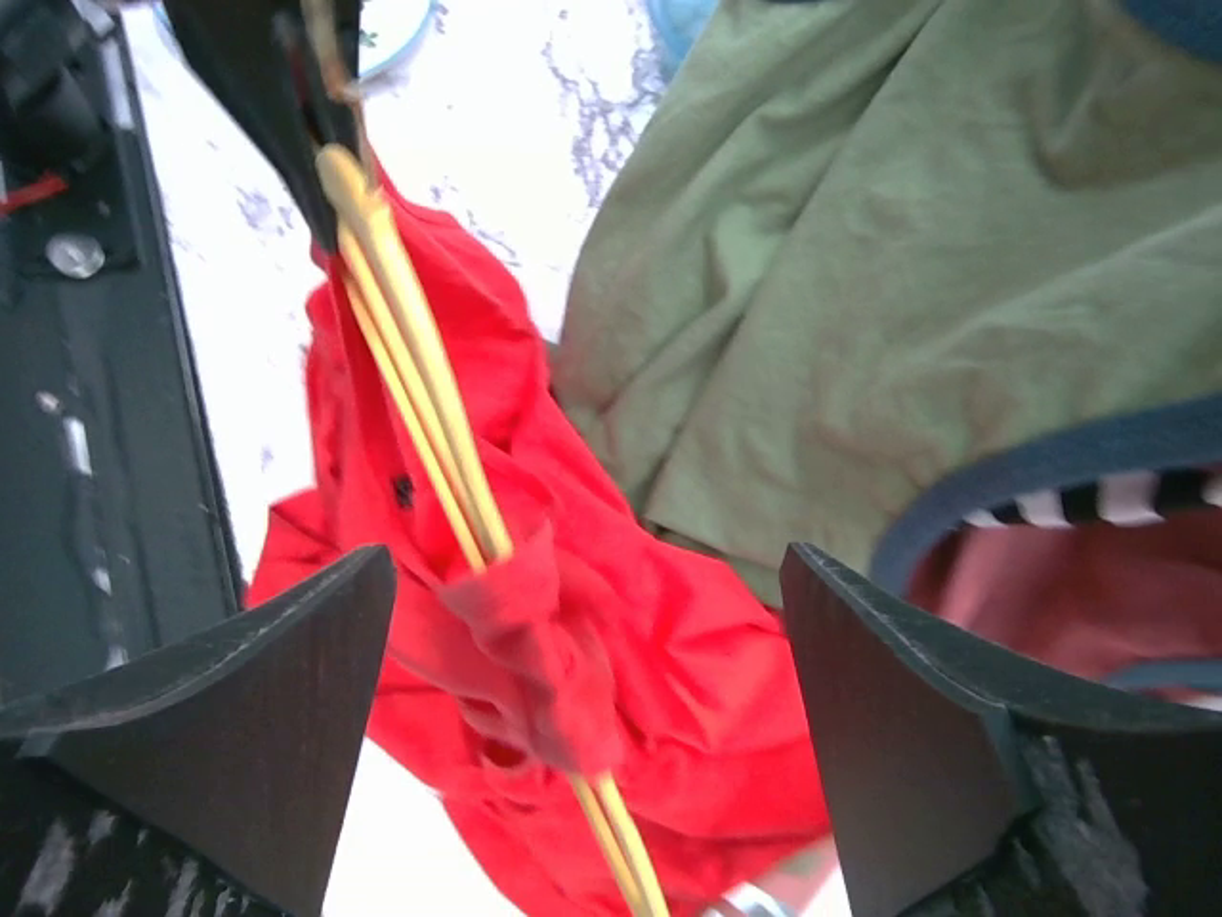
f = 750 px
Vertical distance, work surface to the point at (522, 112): 0 mm
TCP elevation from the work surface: 343 mm
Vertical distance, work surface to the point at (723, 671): 104 mm
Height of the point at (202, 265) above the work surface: 0 mm
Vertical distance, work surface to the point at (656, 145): 202 mm
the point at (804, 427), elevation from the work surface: 184 mm
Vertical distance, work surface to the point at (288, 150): 279 mm
